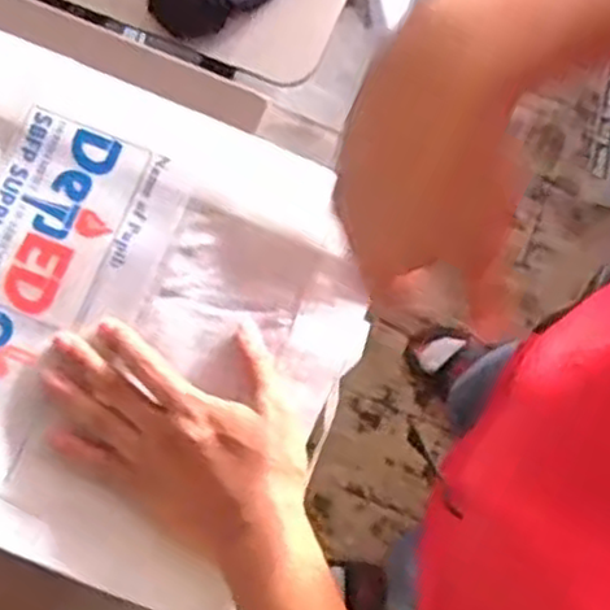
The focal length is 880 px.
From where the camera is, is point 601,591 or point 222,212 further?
point 222,212

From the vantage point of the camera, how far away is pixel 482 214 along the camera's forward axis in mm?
342

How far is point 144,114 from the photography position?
0.575 meters

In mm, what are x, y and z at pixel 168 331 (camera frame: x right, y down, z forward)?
(-87, 17, 561)

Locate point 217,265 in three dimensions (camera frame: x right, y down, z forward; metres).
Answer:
(-0.056, -0.025, 0.567)

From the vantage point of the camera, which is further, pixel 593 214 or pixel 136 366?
pixel 593 214

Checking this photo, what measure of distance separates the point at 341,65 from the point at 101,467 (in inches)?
42.34

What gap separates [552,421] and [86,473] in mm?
304

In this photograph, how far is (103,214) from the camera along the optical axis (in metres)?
0.569

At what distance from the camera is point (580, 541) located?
0.290 m

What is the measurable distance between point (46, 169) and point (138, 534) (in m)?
0.238

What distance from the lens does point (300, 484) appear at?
0.513 metres

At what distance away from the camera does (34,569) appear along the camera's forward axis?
1.749 ft

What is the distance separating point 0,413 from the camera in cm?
54.8

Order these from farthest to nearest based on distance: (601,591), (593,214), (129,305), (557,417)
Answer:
(593,214) → (129,305) → (557,417) → (601,591)

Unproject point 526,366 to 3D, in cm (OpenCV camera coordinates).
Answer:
(10.9, 3.0, 42.9)

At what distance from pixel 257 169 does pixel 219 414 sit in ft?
0.528

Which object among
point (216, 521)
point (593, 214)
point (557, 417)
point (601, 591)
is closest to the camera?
point (601, 591)

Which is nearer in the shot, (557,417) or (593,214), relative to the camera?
(557,417)

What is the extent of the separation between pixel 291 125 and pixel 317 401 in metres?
0.185

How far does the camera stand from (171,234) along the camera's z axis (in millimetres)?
565

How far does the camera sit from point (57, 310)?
22.04 inches

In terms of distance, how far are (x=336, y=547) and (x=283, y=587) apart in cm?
96.4
